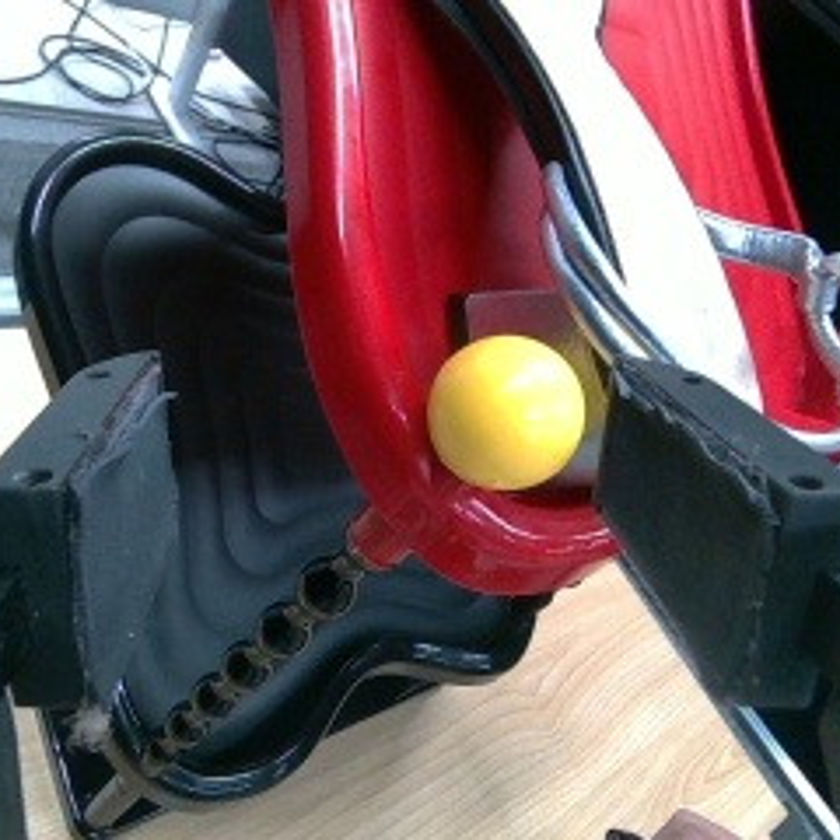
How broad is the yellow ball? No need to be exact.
30 mm

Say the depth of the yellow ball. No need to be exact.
146 mm

